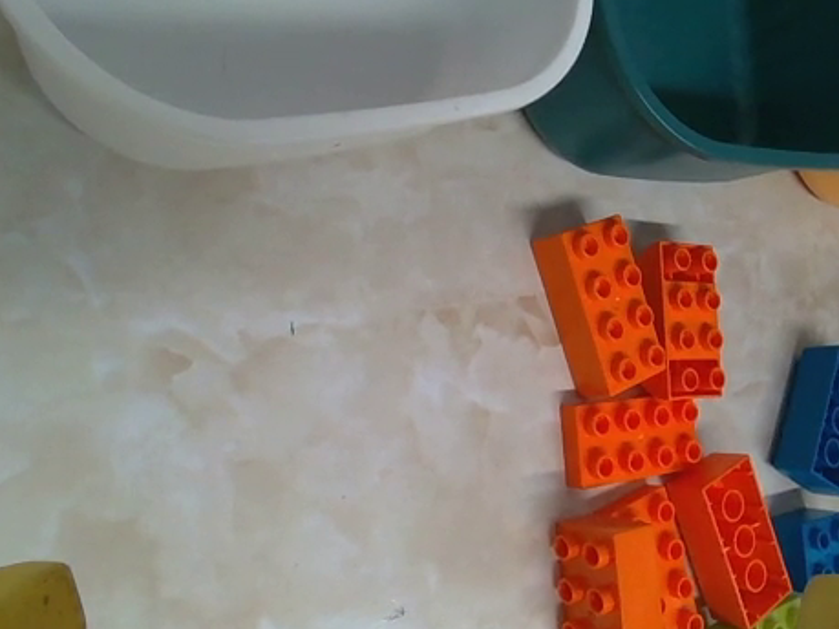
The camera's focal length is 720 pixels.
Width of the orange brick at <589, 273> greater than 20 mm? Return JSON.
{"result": true}

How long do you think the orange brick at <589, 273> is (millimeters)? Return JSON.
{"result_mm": 62}

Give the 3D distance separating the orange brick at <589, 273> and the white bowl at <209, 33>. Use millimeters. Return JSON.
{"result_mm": 152}

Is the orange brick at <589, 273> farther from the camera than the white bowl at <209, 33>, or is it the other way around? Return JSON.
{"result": "orange brick"}

